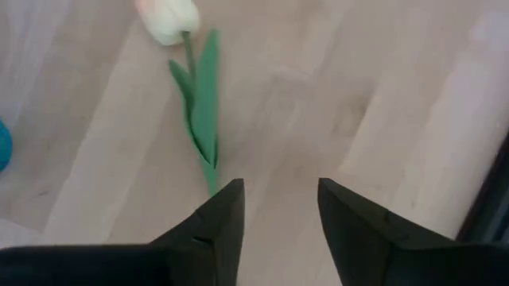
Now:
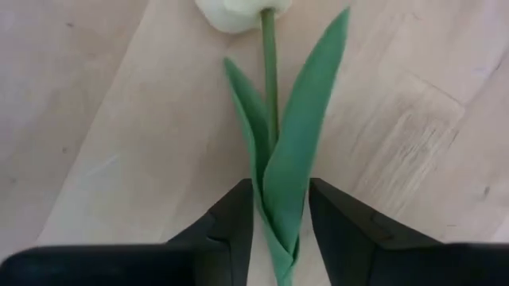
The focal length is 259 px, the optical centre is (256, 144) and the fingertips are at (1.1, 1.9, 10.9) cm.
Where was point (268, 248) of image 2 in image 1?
[200, 167]
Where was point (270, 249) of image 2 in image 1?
[201, 167]
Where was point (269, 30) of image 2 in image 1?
[188, 44]
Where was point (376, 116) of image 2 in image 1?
[257, 90]
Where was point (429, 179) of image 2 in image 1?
[297, 122]
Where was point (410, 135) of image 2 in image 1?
[282, 98]
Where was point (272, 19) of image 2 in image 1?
[188, 37]
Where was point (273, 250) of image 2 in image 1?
[203, 166]
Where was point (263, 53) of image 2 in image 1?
[187, 57]
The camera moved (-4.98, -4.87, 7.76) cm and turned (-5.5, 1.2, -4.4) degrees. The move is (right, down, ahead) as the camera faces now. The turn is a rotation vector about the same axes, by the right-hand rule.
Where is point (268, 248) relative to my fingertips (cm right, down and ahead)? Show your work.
Match in image 1: (200, 167)
Lens distortion: small
With the camera's turn undone = (200, 167) rotated by (5.5, -1.2, 4.4) degrees = (194, 138)
Disparity in y = 138 - 248 = -110 px
Pixels from centre = 138 - 144 = -6 px
Depth = (focal length * move down - pixels from centre * move ahead) / disparity = (259 * (-4.87) - (-6) * 7.76) / (-110) = (-1261.33 - (-46.56)) / (-110) = -1214.77 / (-110) = 11.0 cm
Right of the camera = (x - centre x) * depth / focal length = (268 - 256) * 11.0 / 259 = 0.5 cm
Down from the camera = (y - centre y) * depth / focal length = (248 - 144) * 11.0 / 259 = 4.4 cm
Offset = (right, down, depth) - fingertips = (0.5, 4.4, 11.0) - (1.1, 1.9, 10.9) = (-0.6, 2.5, 0.1) cm
Would closing now pinch that exact spot? no
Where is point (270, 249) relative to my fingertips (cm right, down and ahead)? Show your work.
Match in image 1: (201, 167)
Lens distortion: small
With the camera's turn undone = (201, 167) rotated by (5.5, -1.2, 4.4) degrees = (195, 138)
Disparity in y = 138 - 249 = -111 px
Pixels from centre = 138 - 144 = -6 px
Depth = (focal length * move down - pixels from centre * move ahead) / disparity = (259 * (-4.87) - (-6) * 7.76) / (-111) = (-1261.33 - (-46.56)) / (-111) = -1214.77 / (-111) = 10.9 cm
Right of the camera = (x - centre x) * depth / focal length = (270 - 256) * 10.9 / 259 = 0.6 cm
Down from the camera = (y - centre y) * depth / focal length = (249 - 144) * 10.9 / 259 = 4.4 cm
Offset = (right, down, depth) - fingertips = (0.6, 4.4, 10.9) - (1.1, 1.9, 10.9) = (-0.5, 2.5, 0.0) cm
Would closing now pinch that exact spot? no
